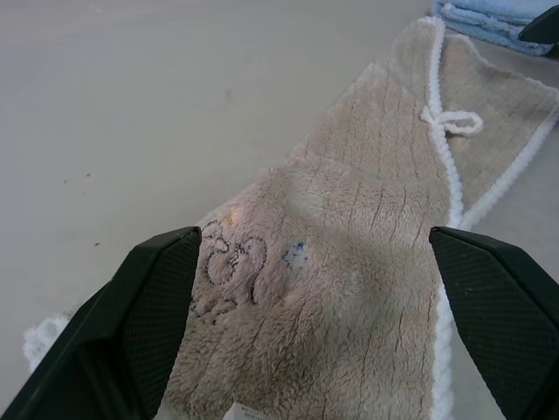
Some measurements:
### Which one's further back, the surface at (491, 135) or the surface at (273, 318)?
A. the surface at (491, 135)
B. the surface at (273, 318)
A. the surface at (491, 135)

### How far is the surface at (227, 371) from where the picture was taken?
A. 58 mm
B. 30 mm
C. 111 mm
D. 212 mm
C. 111 mm

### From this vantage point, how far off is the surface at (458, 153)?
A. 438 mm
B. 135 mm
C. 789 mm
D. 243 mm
D. 243 mm

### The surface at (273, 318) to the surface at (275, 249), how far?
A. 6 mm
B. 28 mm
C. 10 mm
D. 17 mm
B. 28 mm

